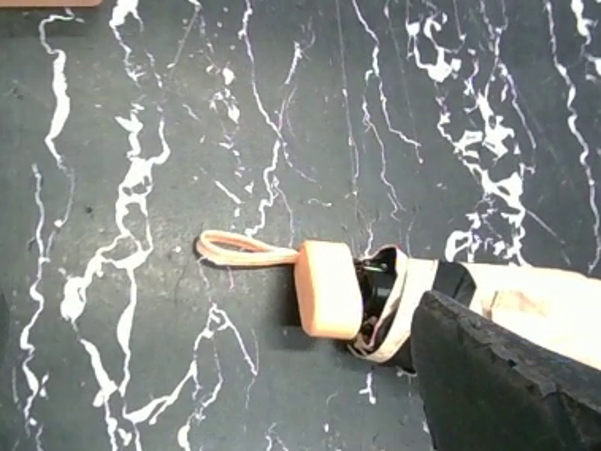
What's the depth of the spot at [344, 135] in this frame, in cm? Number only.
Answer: 39.4
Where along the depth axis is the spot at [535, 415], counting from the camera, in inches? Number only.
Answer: 3.8
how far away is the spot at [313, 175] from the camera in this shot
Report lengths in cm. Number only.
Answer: 38.2
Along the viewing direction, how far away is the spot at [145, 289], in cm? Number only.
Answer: 33.6
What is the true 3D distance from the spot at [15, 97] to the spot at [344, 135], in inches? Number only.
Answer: 7.1
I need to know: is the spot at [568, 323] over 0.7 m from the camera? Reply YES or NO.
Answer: NO.
